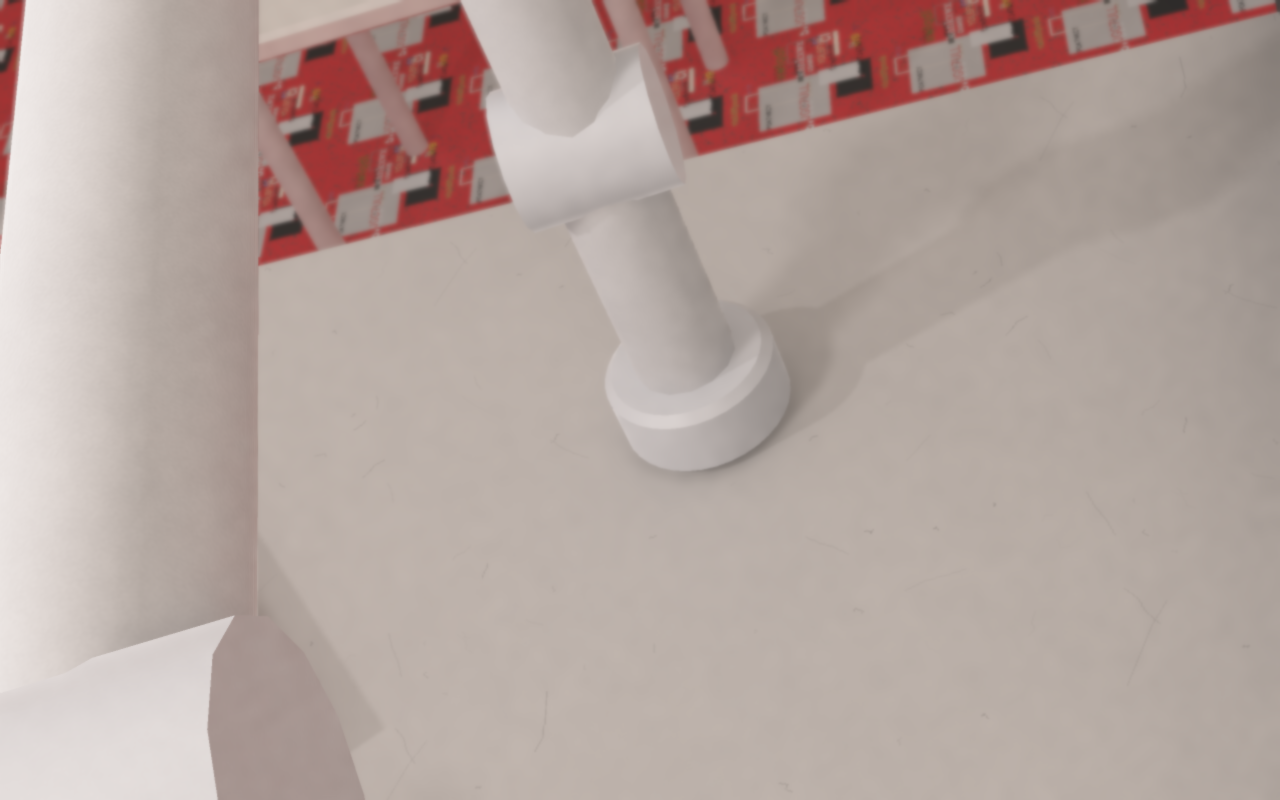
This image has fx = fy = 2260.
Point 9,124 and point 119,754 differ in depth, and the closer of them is point 119,754.
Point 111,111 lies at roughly 15.3 inches from the camera.
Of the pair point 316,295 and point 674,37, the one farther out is point 674,37.
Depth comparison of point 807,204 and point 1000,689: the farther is point 807,204.
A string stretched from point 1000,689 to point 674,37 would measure 77.4 inches.
